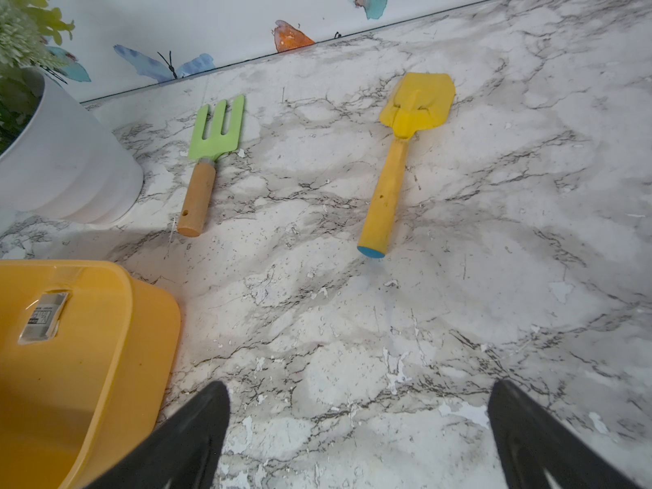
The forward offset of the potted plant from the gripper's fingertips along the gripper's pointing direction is 19 centimetres.
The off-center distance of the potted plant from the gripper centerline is 28 centimetres to the left.
